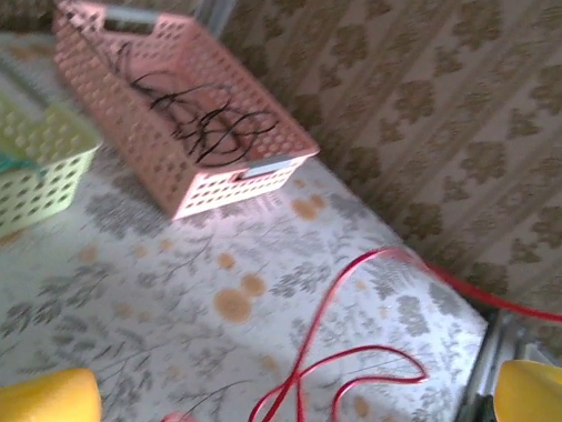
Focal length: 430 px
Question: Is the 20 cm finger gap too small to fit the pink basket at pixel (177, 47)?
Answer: yes

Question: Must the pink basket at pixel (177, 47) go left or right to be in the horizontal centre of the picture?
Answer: right

